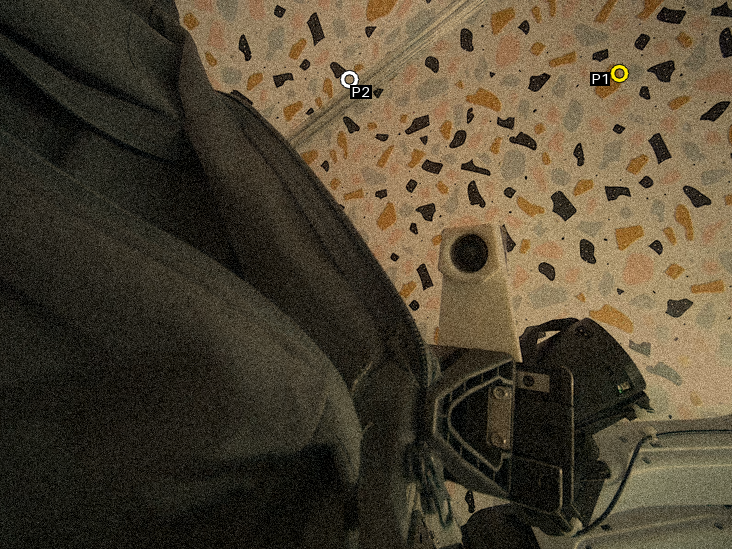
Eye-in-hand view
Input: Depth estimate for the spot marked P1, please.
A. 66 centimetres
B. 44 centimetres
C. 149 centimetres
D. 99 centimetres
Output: A.
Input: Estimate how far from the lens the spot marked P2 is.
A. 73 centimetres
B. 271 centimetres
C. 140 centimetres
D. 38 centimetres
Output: A.
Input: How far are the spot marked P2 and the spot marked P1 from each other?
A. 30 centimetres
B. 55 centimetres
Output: B.
